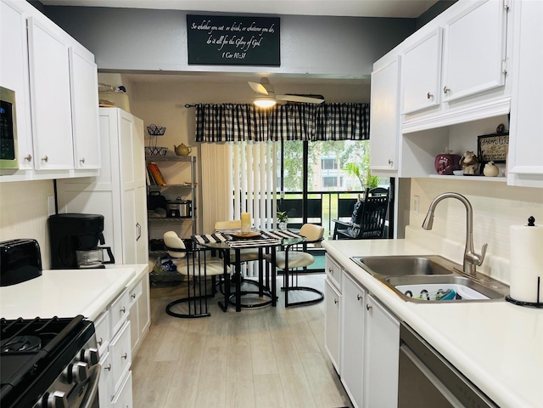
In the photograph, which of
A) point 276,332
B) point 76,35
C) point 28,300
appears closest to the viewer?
point 28,300

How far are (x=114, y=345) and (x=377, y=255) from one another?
154 cm

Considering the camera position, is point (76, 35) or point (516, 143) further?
point (76, 35)

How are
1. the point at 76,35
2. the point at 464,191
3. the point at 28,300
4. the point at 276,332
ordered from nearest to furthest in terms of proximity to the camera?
the point at 28,300 → the point at 464,191 → the point at 76,35 → the point at 276,332

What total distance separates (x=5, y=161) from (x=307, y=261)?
3.24 meters

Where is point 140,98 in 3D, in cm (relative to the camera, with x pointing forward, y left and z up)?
(501, 168, 135)

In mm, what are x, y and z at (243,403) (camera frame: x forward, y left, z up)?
(2457, 179, -1251)

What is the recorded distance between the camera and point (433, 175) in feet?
7.43

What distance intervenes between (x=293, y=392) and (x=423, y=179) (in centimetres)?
171

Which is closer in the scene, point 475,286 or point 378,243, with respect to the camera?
point 475,286

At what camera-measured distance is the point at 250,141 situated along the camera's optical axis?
5059 millimetres

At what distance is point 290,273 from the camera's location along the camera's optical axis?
5309 mm

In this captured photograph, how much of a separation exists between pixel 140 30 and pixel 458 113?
2194 millimetres

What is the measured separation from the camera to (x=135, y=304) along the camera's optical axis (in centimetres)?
303

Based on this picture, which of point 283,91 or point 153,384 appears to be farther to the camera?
point 283,91

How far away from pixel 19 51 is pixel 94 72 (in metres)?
0.99

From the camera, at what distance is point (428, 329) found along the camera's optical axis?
4.31 ft

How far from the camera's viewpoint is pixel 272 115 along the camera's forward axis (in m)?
5.06

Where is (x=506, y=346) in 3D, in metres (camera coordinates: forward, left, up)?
(1.17, -0.70, -0.42)

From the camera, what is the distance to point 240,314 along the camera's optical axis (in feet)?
12.8

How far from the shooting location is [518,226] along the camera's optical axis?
4.86 ft

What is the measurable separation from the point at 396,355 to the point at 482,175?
105cm

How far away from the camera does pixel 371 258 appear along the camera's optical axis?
7.60 feet
